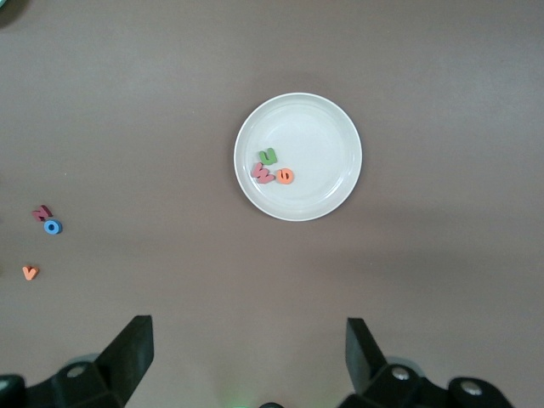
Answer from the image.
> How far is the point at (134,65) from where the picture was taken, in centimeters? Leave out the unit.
50.3
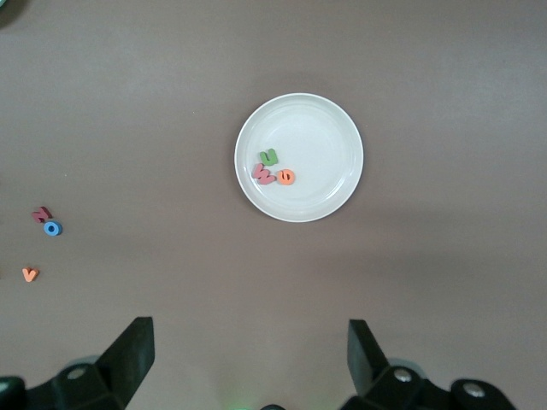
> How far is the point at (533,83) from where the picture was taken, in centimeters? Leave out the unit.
50.2
